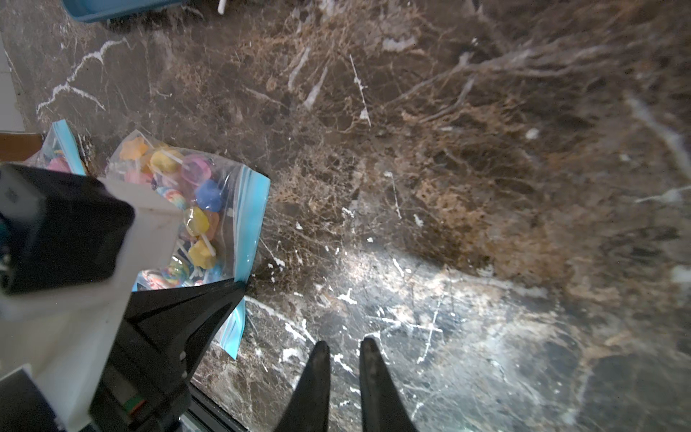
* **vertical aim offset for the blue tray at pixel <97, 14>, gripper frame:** up by 5.4 in
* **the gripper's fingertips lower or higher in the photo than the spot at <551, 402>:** higher
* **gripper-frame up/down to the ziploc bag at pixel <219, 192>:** up by 0.7 in
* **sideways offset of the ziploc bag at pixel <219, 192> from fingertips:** left by 3.9 in
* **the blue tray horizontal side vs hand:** left
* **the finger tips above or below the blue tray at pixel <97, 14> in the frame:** below
